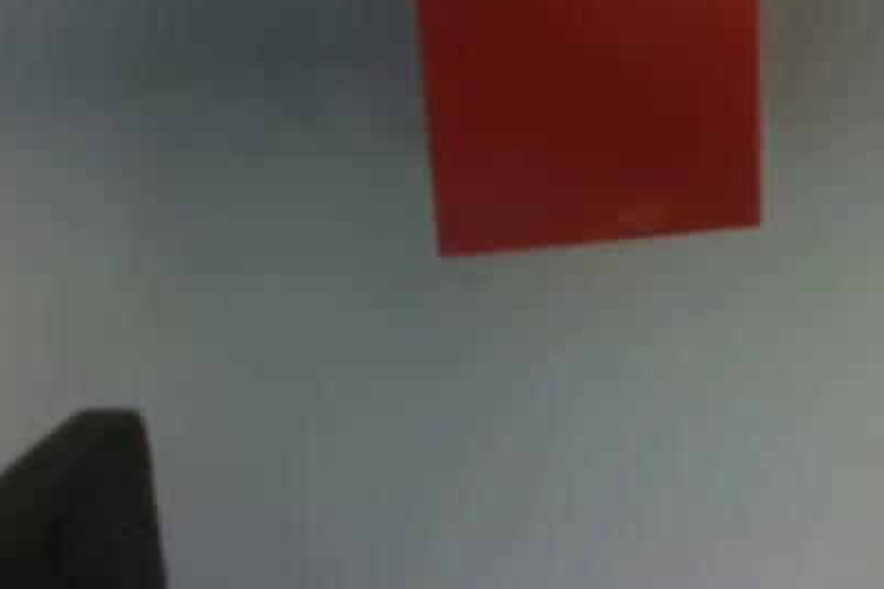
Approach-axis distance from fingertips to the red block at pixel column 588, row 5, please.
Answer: 5.1 centimetres
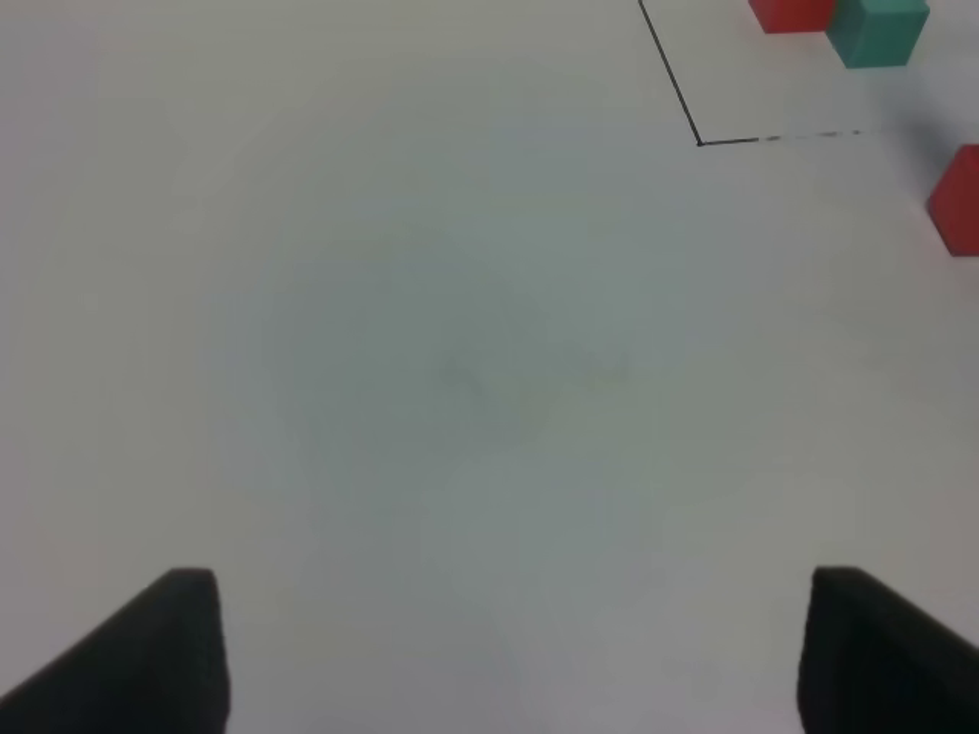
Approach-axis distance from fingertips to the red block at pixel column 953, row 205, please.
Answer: 36.7 centimetres
